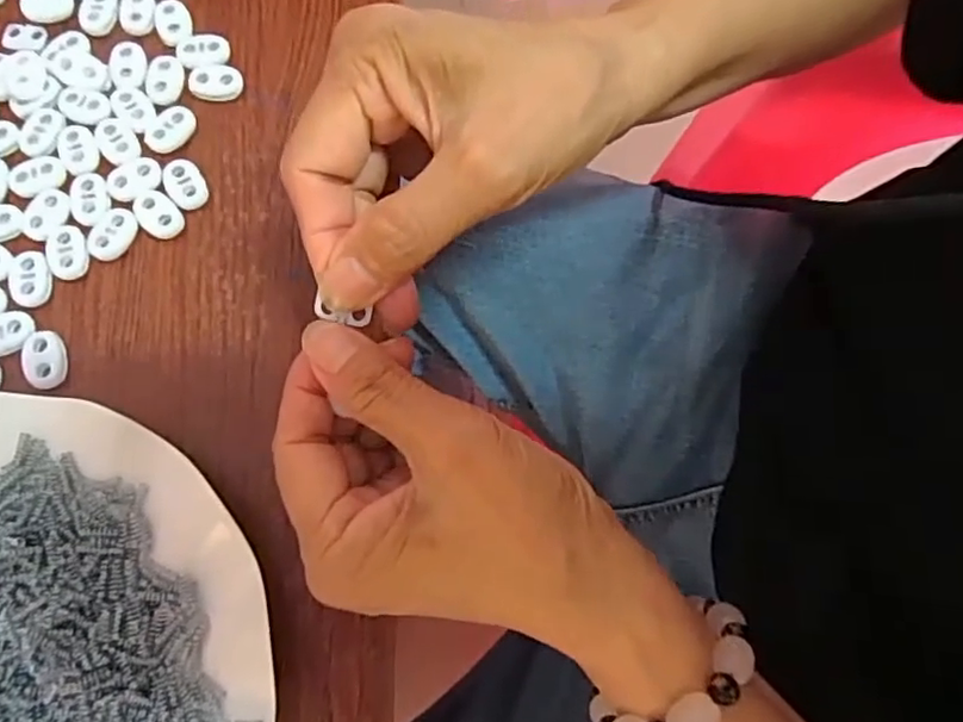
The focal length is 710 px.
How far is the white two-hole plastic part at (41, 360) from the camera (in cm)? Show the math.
Endpoints: (44, 330), (44, 390)
True span ~ 2.3 cm
Apparent span = 390 - 330 = 60 px
Depth = focal length * true span / apparent span = 710 * 2.3 / 60 = 27.2 cm
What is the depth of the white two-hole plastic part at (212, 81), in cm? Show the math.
Endpoints: (187, 83), (244, 83)
True span ~ 2.4 cm
Apparent span = 244 - 187 = 57 px
Depth = focal length * true span / apparent span = 710 * 2.4 / 57 = 29.9 cm
